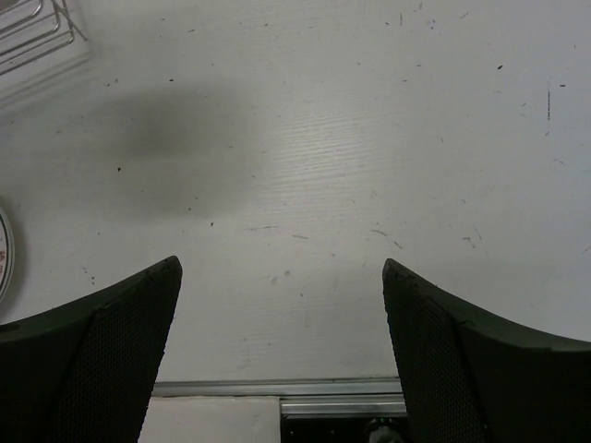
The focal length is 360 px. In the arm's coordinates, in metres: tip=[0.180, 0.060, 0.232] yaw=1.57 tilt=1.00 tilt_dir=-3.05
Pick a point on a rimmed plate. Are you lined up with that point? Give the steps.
Rimmed plate: at (6, 240)
Where the gripper would land if lowered straight down: (323, 266)
Error right in the image: about -0.359 m
Error up in the image: about 0.027 m
Image right, in the arm's axes = (cos(yaw), sin(yaw)) = (cos(1.57), sin(1.57)) = (0.001, 1.000)
Image up, in the arm's axes = (-sin(yaw), cos(yaw)) = (-1.000, 0.001)
Move = error right * image right + error up * image up = -0.359 * (0.001, 1.000) + 0.027 * (-1.000, 0.001) = (-0.027, -0.359) m
Goal = tip + move = (0.180, 0.060) + (-0.027, -0.359) = (0.153, -0.299) m
Distance to move = sqrt((-0.027)^2 + (-0.359)^2) = 0.360 m
Lined up (within 0.02 m)? 0.360 >= 0.02, so no
